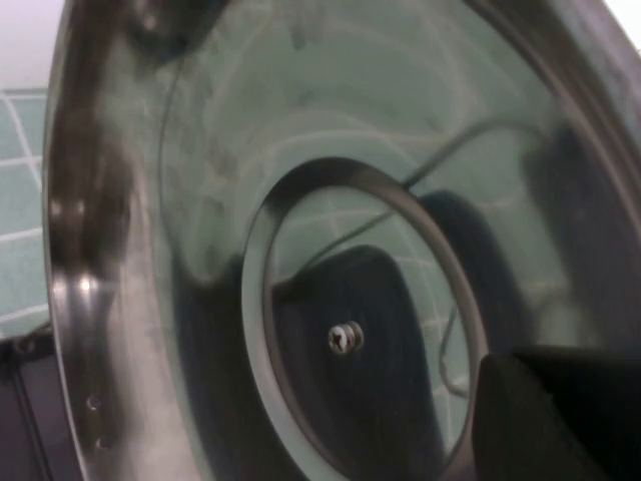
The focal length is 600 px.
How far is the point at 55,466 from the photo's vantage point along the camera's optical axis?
0.284 meters

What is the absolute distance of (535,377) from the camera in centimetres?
10.1

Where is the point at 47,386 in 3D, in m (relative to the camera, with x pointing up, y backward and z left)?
(-0.068, -0.301, 0.133)

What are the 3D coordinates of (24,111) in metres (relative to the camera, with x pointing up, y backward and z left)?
(0.083, -0.368, 0.176)

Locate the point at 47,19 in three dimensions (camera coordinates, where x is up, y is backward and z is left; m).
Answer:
(0.141, -0.375, 0.165)

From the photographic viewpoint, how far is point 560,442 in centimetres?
8.1

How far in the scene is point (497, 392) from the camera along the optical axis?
0.320 feet

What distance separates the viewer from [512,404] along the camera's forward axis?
0.091m

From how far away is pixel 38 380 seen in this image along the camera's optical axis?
30.1 cm

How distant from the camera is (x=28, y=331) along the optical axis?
0.309m

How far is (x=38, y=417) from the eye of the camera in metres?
0.292

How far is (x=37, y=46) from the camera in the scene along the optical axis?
383 mm
